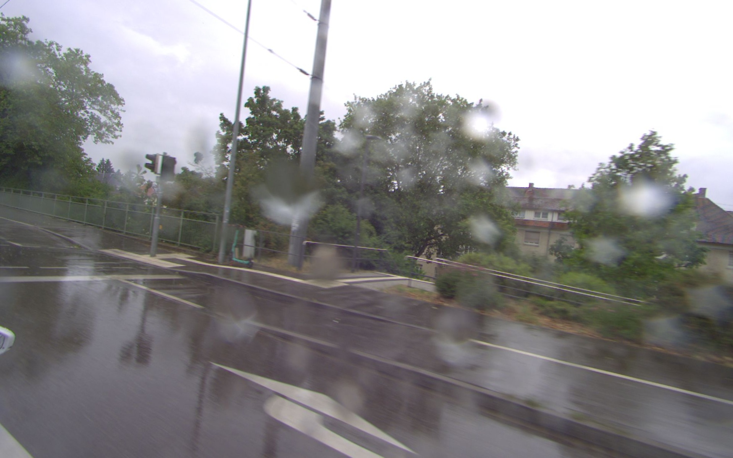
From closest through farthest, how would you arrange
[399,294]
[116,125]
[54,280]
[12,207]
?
[54,280], [399,294], [12,207], [116,125]

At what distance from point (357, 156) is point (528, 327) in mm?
16047

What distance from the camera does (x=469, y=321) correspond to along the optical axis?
8167mm

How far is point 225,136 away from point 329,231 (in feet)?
36.6

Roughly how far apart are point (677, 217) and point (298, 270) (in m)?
12.3

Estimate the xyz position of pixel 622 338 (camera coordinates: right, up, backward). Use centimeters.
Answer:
(465, -175, -687)

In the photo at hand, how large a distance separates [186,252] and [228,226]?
7.64 ft

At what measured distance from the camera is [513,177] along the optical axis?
3837cm

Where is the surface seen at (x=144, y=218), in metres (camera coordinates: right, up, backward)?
(-9.21, 0.83, -15.53)

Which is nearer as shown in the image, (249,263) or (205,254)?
(249,263)

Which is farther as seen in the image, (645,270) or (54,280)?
(645,270)

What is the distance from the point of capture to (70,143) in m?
29.1

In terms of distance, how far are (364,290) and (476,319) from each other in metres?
2.70

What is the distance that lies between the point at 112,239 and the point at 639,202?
21.2 metres

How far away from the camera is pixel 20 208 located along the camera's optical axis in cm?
2441

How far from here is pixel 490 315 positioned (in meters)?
7.96

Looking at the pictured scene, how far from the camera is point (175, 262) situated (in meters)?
11.5

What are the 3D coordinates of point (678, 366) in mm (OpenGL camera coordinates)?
(5495, -2171, -6661)

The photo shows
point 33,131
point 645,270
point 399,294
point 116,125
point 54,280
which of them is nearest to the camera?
point 54,280

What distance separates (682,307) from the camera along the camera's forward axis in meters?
6.70

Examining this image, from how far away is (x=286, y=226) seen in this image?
14.5 metres

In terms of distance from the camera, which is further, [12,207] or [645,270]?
[12,207]

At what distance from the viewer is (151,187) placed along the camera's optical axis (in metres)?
18.4
